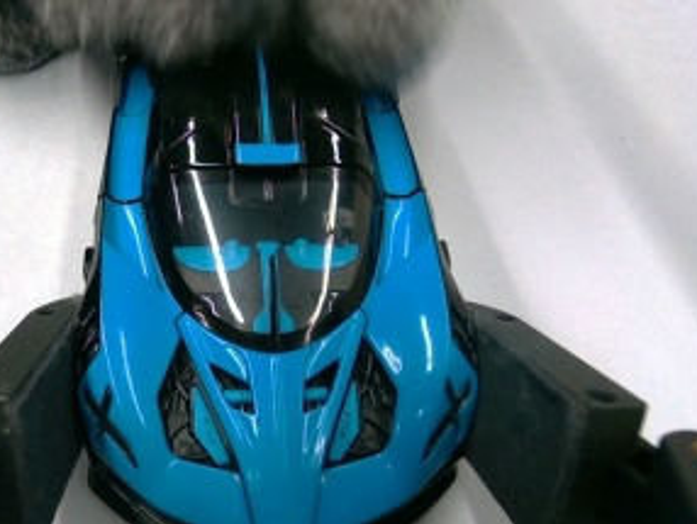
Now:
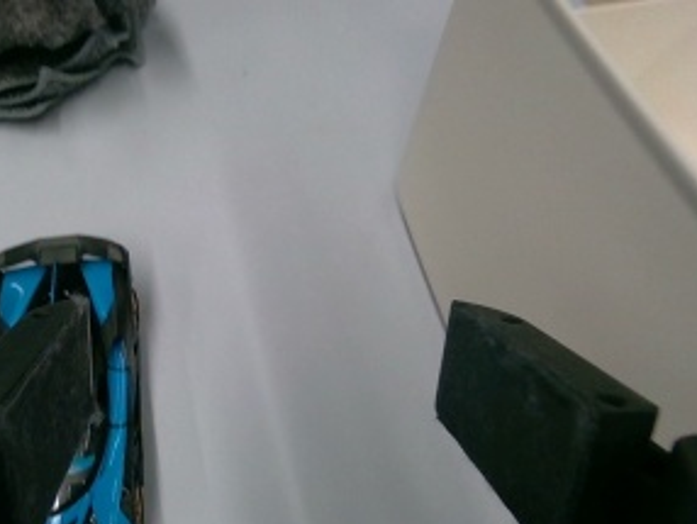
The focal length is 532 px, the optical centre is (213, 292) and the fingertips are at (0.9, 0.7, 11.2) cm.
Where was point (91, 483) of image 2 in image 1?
[363, 293]
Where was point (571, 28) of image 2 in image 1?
out of view
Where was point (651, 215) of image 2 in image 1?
out of view
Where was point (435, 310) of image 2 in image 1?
out of view
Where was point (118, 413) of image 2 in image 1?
[396, 178]
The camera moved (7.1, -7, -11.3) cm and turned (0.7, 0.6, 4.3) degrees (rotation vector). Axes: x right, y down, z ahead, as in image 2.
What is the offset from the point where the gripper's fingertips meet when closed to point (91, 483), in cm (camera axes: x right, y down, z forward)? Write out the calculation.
Same point in image 1: (363, 293)
Lens distortion: small
With the camera's turn undone = (363, 293) rotated by (-0.7, -0.6, -4.3) degrees = (357, 288)
Shift in x = 357 - 91 = 266 px
Pixels from centre = 357 - 213 = 144 px
Depth = (focal length * move right - pixels from centre * move ahead) / shift = (532 * 7.1 - 144 * (-11.3)) / 266 = (3777.2 - (-1627.2)) / 266 = 5404.4 / 266 = 20.3 cm
Right of the camera = (x - centre x) * depth / focal length = (91 - 213) * 20.3 / 532 = -4.7 cm
Down from the camera = (y - centre y) * depth / focal length = (483 - 292) * 20.3 / 532 = 7.3 cm
Offset = (right, down, depth) - fingertips = (-4.7, 7.3, 20.3) - (0.9, 0.7, 11.2) = (-5.6, 6.6, 9.1) cm
Between the fingers? no
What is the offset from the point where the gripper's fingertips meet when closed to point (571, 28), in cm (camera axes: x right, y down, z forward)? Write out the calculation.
Same point in image 1: out of view, so can't triangulate
Estimated depth ≈ 13.8 cm
Right of the camera = (x - centre x) * depth / focal length = (571 - 213) * 13.8 / 532 = 9.3 cm
Down from the camera = (y - centre y) * depth / focal length = (28 - 292) * 13.8 / 532 = -6.8 cm
Offset = (right, down, depth) - fingertips = (9.3, -6.8, 13.8) - (0.9, 0.7, 11.2) = (8.4, -7.5, 2.6) cm
Between the fingers? no
